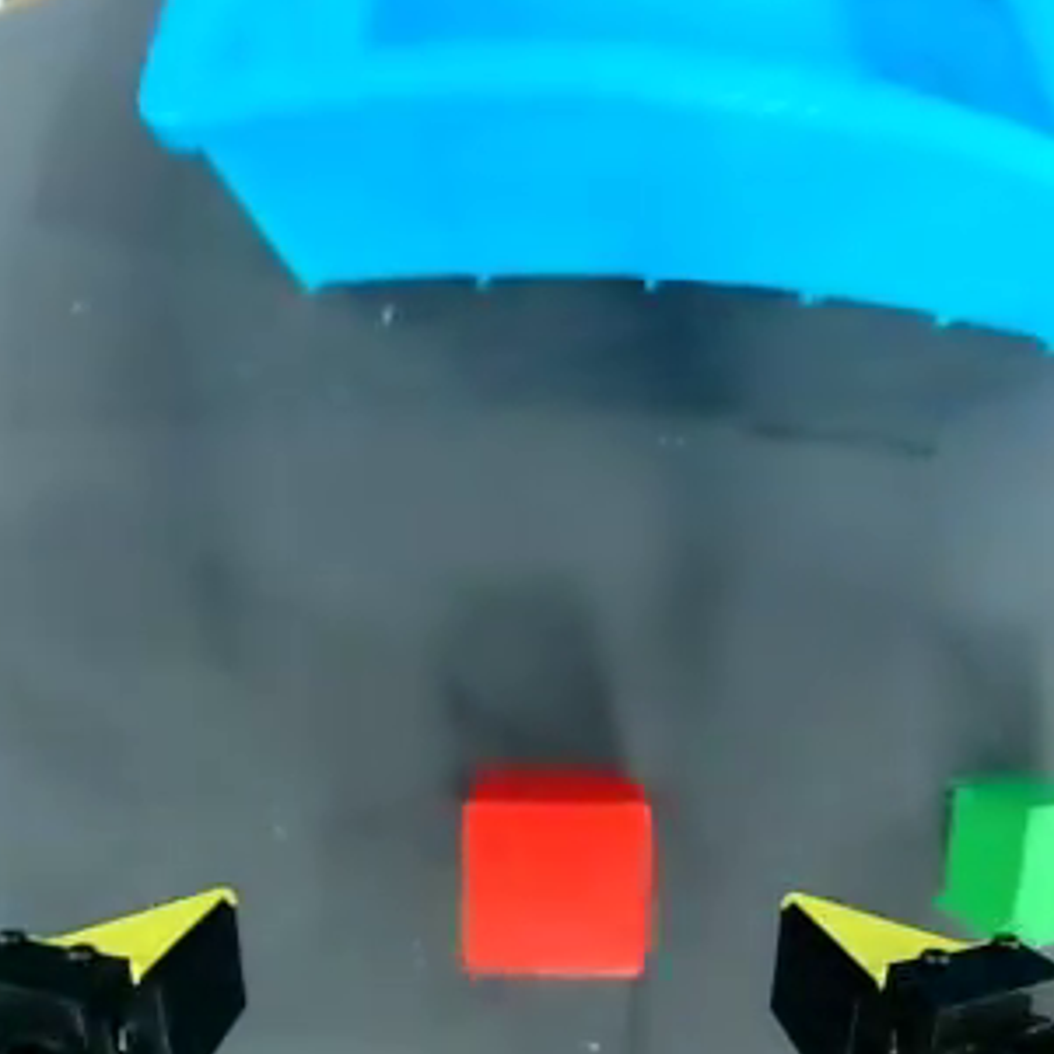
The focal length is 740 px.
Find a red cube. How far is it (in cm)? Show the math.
Pixel: (558, 845)
Edge pixels: (463, 875), (653, 875)
Span in pixels = 653 - 463 = 190 px
True span ≈ 3.0 cm
Distance from the camera = focal length * true span / span in pixels = 740 * 3.0 / 190 = 11.7 cm
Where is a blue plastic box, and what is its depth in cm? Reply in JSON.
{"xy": [814, 36], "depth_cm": 13.7}
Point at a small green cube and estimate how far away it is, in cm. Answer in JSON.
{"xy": [1031, 863], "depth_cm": 11.1}
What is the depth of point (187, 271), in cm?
14.2
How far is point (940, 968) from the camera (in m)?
0.07
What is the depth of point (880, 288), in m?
0.13
